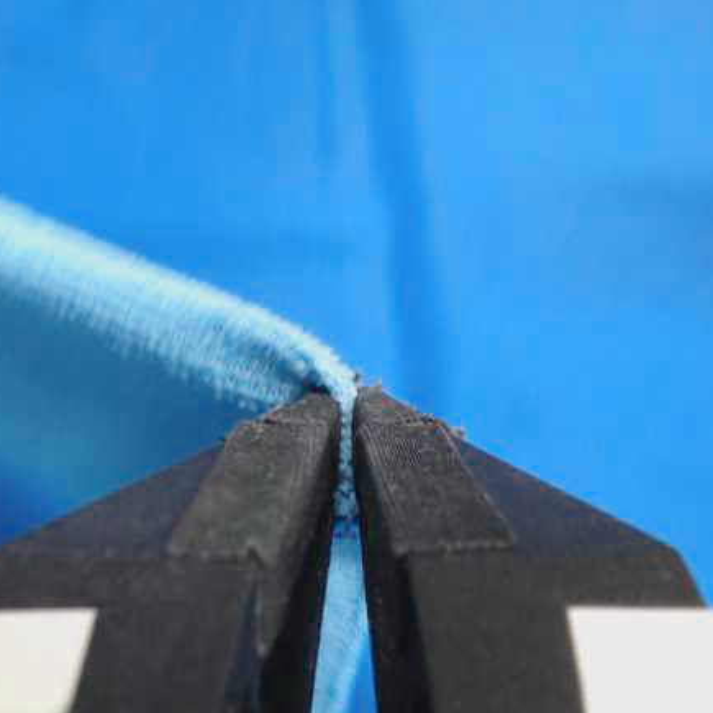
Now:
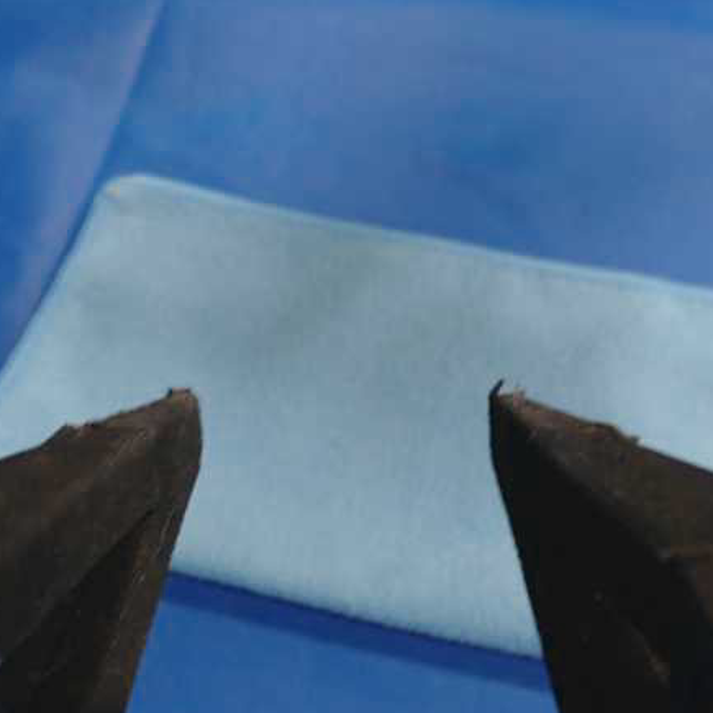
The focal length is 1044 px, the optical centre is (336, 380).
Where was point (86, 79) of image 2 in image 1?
out of view
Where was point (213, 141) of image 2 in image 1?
out of view
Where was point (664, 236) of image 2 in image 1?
[196, 58]
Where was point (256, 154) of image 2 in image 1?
out of view
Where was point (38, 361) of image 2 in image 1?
out of view
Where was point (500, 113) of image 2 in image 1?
out of view
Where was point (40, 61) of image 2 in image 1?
out of view
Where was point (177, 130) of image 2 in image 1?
out of view
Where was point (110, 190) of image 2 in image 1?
out of view
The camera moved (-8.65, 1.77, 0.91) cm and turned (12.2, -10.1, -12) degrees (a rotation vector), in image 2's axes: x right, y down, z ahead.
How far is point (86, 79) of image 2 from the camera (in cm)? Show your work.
Match in image 1: out of view, so can't triangulate
Depth ≈ 44.0 cm
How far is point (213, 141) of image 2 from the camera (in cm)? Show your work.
Match in image 1: out of view, so can't triangulate
Depth ≈ 41.6 cm
